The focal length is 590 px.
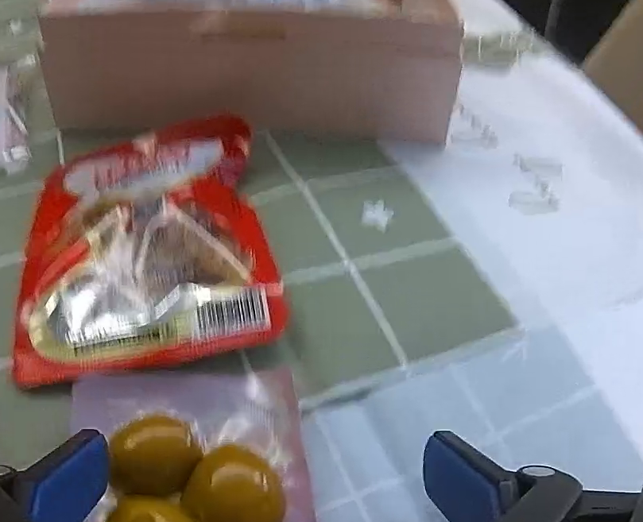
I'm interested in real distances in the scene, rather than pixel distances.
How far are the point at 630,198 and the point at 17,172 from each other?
0.302 meters

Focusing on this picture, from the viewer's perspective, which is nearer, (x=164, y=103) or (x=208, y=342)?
(x=208, y=342)

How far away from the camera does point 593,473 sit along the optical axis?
17.0 cm

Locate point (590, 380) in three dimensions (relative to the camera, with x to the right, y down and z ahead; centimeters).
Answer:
(9.8, 4.1, 19.6)

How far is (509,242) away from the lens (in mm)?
241

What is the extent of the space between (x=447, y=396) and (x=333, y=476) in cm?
4.7

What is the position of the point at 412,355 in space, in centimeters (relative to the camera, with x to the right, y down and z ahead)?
(3.1, 3.2, 19.7)

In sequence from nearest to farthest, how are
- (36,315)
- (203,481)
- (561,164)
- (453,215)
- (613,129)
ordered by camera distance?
(203,481) < (36,315) < (453,215) < (561,164) < (613,129)

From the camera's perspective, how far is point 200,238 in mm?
207

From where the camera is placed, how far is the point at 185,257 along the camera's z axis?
0.203 m

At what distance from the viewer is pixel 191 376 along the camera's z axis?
18.5 centimetres

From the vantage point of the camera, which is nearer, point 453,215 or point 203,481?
point 203,481

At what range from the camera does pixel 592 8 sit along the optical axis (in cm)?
203.5

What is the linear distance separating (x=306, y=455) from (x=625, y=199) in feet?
0.675

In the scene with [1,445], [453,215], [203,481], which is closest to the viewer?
[203,481]

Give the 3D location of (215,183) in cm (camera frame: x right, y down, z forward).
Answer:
(-4.2, -3.1, 23.2)

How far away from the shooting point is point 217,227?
211 mm

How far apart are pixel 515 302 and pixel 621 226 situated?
0.083 metres

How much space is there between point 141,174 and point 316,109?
0.090 m

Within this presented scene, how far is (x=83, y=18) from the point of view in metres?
0.240

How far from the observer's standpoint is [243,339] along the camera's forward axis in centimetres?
18.7

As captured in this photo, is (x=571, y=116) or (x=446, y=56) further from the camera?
(x=571, y=116)

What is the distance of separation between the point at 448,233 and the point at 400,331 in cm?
5.7
